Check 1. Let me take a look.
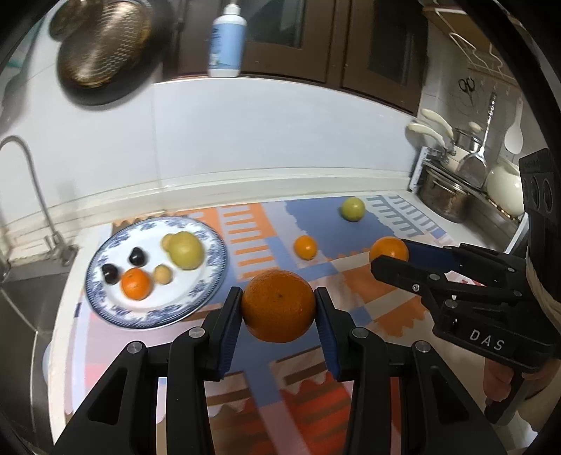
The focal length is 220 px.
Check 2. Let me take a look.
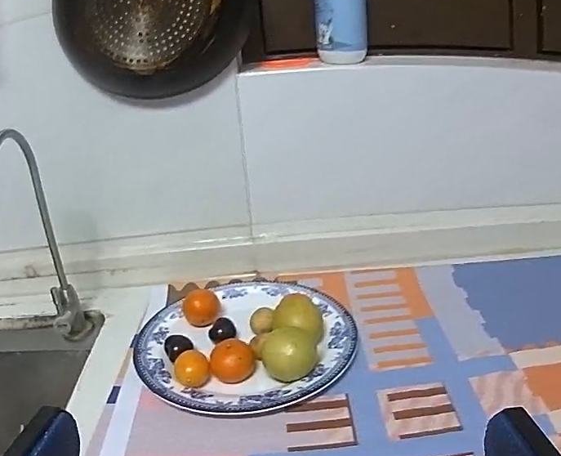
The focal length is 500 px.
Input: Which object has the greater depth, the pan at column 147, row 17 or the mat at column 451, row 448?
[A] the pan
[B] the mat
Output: A
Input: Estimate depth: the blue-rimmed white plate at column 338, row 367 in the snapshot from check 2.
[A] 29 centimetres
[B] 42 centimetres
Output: B
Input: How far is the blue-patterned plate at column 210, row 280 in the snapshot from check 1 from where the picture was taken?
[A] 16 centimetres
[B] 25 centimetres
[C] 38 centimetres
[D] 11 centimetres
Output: B
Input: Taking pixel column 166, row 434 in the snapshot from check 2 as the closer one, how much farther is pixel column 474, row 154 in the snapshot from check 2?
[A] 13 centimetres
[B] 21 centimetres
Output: B
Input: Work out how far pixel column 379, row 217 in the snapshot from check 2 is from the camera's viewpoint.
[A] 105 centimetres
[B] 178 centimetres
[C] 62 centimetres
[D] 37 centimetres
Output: C
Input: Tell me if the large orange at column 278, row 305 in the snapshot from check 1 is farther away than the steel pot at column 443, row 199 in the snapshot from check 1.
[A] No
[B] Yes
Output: A
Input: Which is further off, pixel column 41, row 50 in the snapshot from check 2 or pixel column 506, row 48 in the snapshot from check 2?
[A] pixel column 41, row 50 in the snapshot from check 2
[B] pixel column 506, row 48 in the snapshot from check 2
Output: B
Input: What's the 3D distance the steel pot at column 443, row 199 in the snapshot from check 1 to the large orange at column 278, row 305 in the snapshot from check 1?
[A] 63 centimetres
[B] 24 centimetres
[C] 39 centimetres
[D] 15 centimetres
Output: A
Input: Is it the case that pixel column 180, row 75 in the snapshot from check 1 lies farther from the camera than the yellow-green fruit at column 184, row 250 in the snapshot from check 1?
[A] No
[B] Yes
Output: B
